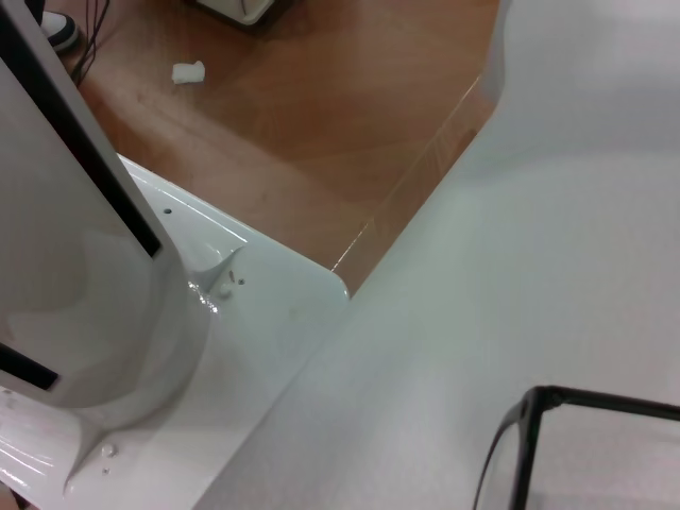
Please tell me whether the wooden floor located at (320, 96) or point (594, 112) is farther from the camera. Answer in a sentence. For the wooden floor located at (320, 96) versus point (594, 112), the deeper object is the wooden floor located at (320, 96).
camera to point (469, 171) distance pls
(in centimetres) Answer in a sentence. Point (469, 171) has a depth from the camera of 27.4 centimetres.
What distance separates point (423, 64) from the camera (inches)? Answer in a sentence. Point (423, 64) is at a depth of 48.3 inches.
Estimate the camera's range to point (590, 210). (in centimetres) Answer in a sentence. Looking through the camera, point (590, 210) is about 26.9 centimetres away.
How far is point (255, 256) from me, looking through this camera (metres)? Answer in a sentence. The camera is separated from point (255, 256) by 0.795 metres.
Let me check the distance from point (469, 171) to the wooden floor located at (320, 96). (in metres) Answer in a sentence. A straight line from point (469, 171) to the wooden floor located at (320, 96) would be 0.970 metres long.
